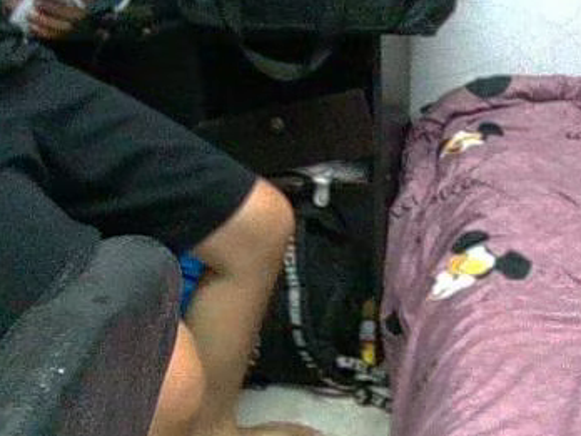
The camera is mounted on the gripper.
Query: Could you work out the distance between point (506, 289) and point (319, 122) in inches?
Result: roughly 16.7 inches
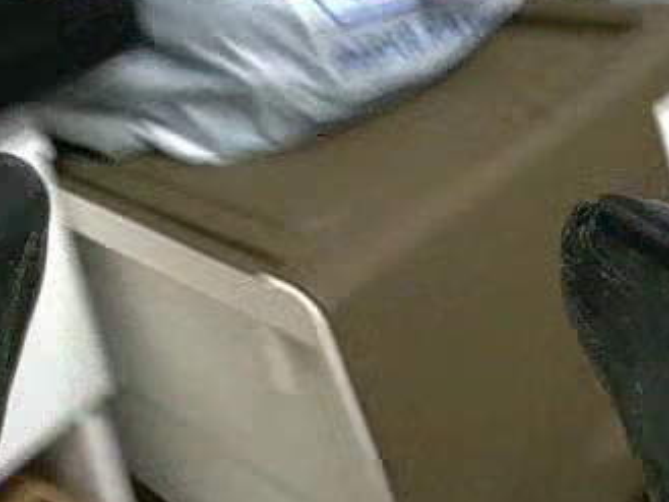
Query: Could you work out the distance between point (190, 96) and point (261, 240) in inches?
Result: roughly 5.1 inches
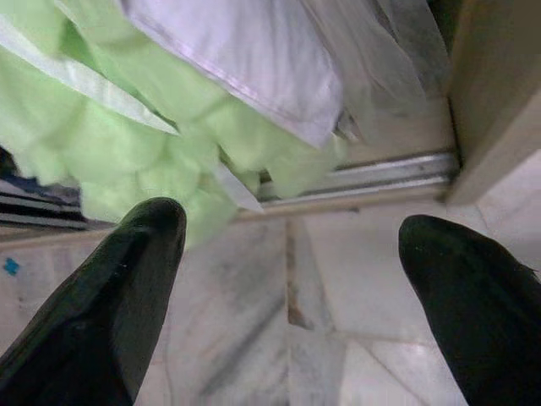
Query: Could you work out the distance between point (362, 360) and point (524, 123) in inches?
Result: roughly 20.3 inches
